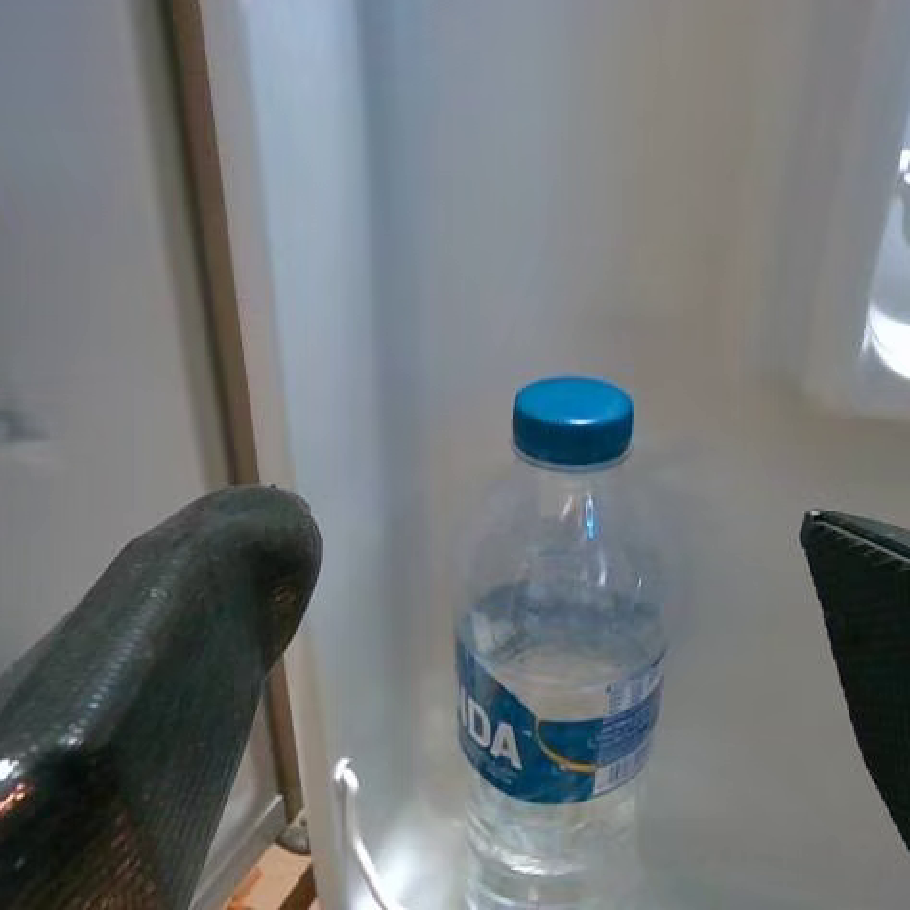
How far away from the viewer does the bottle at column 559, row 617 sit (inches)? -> 8.2
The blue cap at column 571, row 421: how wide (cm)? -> 2.8
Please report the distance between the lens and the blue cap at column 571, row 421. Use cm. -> 18.3
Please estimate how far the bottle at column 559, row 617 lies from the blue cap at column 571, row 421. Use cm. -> 5.6
